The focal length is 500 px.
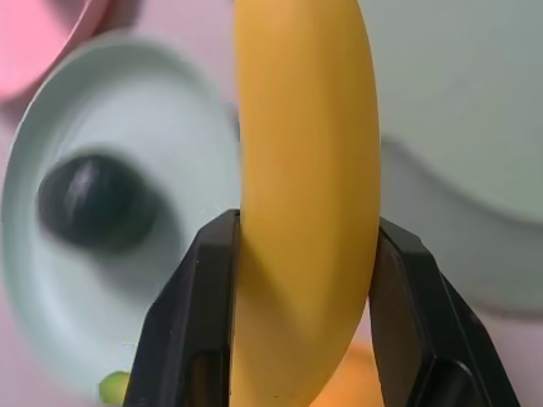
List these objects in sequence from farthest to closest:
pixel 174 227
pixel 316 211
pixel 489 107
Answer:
pixel 174 227 > pixel 489 107 > pixel 316 211

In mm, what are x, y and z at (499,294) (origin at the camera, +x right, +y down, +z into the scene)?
(78, 31, 172)

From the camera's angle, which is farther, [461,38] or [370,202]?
[461,38]

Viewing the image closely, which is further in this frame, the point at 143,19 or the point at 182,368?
the point at 143,19

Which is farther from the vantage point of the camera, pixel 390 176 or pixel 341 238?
pixel 390 176

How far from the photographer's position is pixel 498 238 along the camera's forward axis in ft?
0.568

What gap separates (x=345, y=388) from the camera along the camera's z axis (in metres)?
0.190

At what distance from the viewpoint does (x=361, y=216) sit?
10.8cm

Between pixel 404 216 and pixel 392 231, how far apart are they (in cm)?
7.9

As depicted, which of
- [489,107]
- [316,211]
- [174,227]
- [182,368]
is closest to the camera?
[182,368]

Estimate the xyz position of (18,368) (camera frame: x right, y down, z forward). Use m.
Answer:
(-0.162, 0.106, 0.312)

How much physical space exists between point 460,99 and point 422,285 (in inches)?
4.30

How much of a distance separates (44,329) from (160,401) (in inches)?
9.45

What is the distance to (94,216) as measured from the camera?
0.758ft

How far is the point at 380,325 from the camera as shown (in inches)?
4.39

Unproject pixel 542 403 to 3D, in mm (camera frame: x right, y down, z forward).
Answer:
(88, 65, 163)

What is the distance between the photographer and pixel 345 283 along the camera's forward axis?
11.2 centimetres

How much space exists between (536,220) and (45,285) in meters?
0.258

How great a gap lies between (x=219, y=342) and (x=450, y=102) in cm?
14.2

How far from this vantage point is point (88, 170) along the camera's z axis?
0.759 ft

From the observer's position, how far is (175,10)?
26.9 cm

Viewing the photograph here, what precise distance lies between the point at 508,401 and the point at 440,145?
12.5 centimetres

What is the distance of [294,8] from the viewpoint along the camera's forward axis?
0.095 meters
